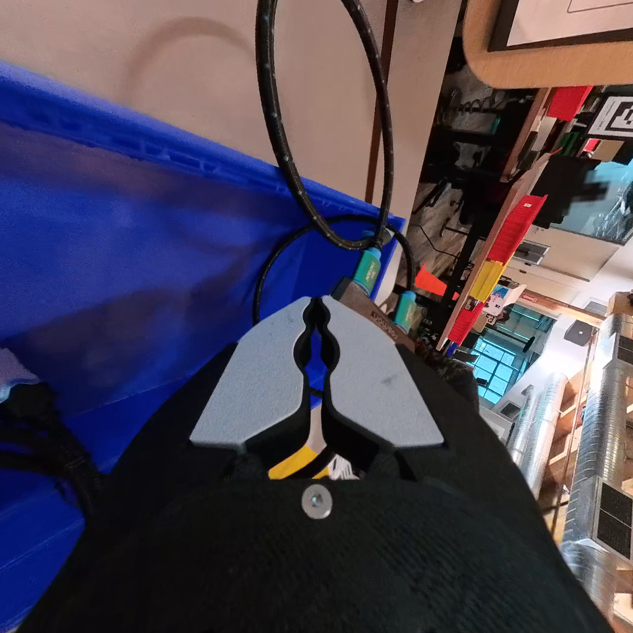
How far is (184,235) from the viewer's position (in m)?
0.200

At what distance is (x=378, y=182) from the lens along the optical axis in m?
0.377

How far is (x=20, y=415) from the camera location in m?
0.133

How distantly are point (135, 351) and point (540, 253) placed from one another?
3.859 metres

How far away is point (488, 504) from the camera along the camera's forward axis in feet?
0.174

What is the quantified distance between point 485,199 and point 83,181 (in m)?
1.835

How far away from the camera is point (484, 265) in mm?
1599

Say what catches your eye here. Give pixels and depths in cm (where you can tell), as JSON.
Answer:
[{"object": "grey-brown switch", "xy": [363, 306]}, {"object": "braided black cable", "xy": [274, 120]}, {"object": "thin black cable", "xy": [261, 280]}, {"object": "blue bin", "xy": [137, 260], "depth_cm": 18.4}]

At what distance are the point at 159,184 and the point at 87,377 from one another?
148 millimetres

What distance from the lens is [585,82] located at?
22.0 centimetres

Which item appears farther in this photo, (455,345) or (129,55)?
(455,345)

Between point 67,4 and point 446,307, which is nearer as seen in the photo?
point 67,4

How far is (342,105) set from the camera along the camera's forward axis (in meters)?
0.262

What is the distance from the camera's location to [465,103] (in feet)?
6.878

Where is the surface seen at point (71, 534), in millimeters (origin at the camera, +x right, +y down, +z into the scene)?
(-138, 122, 149)

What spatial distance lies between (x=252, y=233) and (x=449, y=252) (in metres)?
4.754

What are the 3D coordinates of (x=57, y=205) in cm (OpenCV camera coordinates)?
(-13.8, -5.9, 14.2)
